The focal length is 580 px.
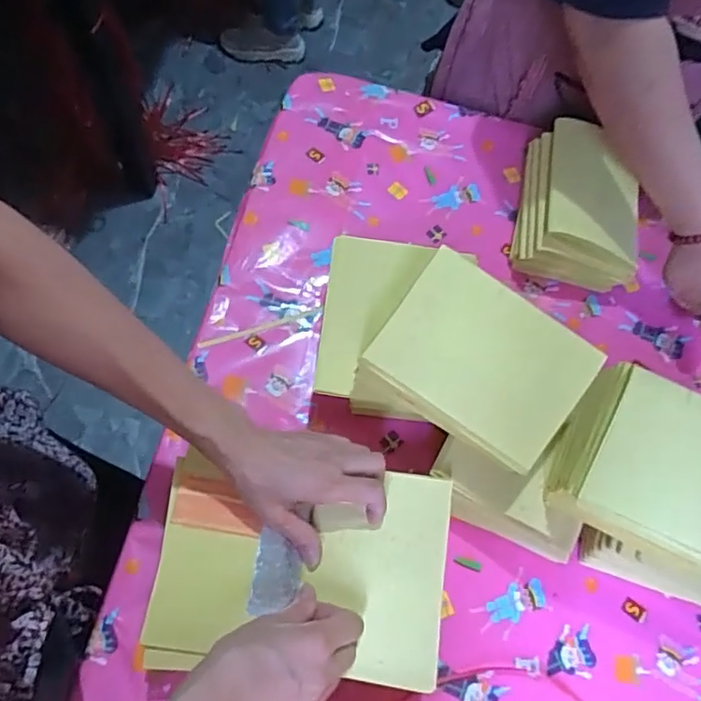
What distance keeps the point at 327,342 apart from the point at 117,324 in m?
0.24

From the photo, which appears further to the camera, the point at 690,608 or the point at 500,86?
the point at 500,86

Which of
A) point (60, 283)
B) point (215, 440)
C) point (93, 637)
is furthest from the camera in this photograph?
point (93, 637)

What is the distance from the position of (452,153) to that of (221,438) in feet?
1.54

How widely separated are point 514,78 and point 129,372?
597 millimetres

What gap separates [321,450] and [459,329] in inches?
5.94

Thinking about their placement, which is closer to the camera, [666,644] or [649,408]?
[649,408]

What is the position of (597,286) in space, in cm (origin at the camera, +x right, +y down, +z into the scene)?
(28.0, -7.2, 65.6)

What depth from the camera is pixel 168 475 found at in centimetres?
55.0

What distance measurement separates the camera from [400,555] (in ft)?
1.59

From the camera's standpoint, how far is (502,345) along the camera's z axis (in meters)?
0.47

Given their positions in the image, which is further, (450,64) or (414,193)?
(450,64)

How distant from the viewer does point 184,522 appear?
47.3 cm

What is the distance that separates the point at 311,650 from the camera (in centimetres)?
40.1

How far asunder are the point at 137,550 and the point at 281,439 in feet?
0.60

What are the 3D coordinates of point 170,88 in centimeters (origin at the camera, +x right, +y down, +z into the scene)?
(-48.3, -70.3, 155.6)

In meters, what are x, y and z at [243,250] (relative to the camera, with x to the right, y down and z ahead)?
(-0.118, -0.110, 0.639)

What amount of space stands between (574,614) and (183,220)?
1304 mm

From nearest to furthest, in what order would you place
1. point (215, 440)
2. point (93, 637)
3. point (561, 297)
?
point (215, 440) < point (93, 637) < point (561, 297)

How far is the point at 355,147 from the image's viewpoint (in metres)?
0.70

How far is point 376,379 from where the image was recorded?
532 mm

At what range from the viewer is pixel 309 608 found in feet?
1.49

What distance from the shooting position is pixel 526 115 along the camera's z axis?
2.418 ft
